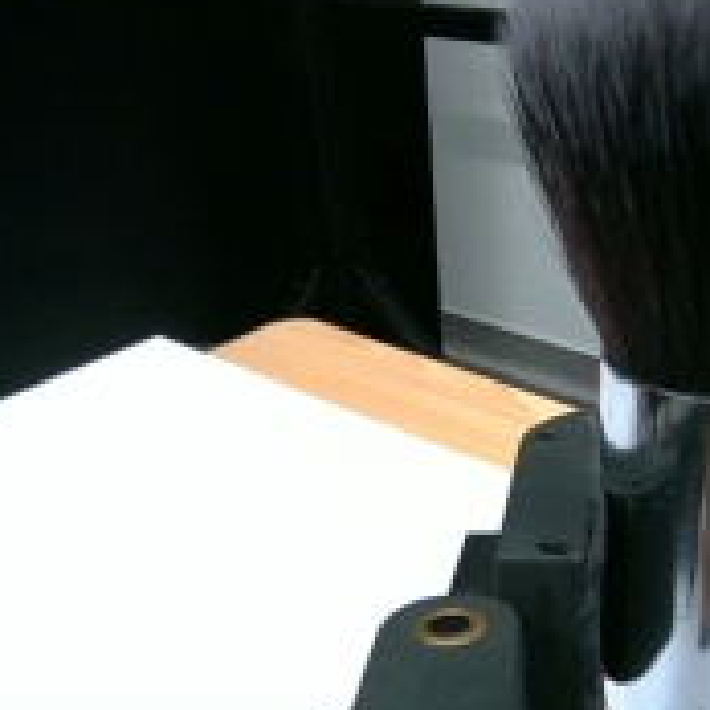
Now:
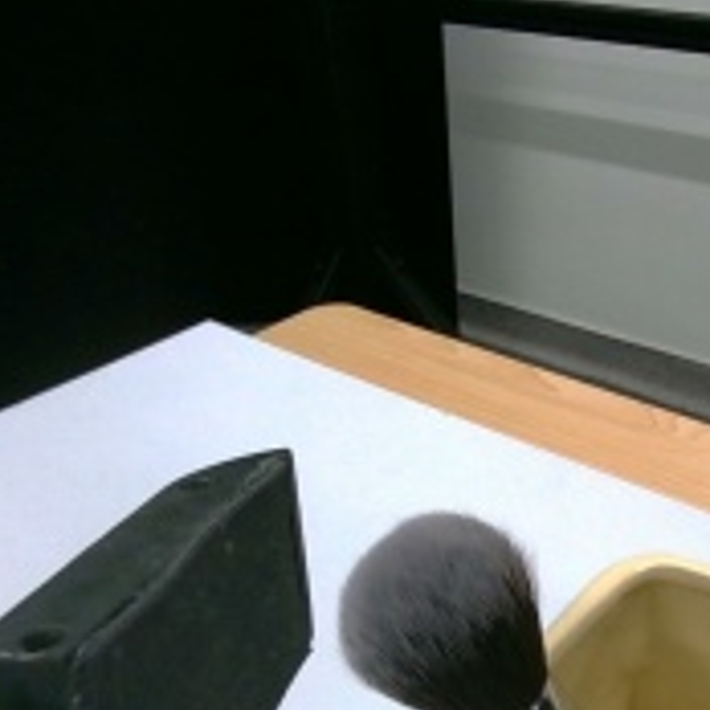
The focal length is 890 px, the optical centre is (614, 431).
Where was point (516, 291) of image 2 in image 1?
[501, 311]
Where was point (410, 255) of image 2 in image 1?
[390, 273]
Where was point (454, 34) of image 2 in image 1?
[437, 48]
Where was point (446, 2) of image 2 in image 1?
[428, 13]
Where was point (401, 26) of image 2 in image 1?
[379, 42]
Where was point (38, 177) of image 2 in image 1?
[5, 192]
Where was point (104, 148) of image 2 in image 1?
[74, 163]
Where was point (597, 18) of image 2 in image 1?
hidden
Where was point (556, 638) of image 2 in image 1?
out of view
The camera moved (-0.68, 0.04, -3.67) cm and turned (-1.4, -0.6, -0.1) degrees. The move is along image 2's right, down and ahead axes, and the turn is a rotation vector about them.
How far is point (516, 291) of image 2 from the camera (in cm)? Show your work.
Match in image 1: (501, 311)
Lens distortion: small
Without the rotation = (501, 311) rotated by (1.4, 0.6, 0.1) degrees = (510, 289)
Parallax in x = 510 − 516 = -6 px, too small to triangulate
Estimated depth ≈ 178.6 cm
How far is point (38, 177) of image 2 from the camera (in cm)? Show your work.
Match in image 1: (5, 192)
Lens distortion: small
Without the rotation = (5, 192) rotated by (1.4, 0.6, 0.1) degrees = (15, 169)
Parallax in x = 15 − 38 = -23 px
Pixels from centre = 15 − 614 = -599 px
Depth = (focal length × move right − pixels from centre × move ahead) ÷ parallax = (890 × (-0.68) − (-599) × (-3.67)) ÷ (-23) = (-605.2 − 2198.33) ÷ (-23) = -2803.53 ÷ (-23) = 121.9 cm
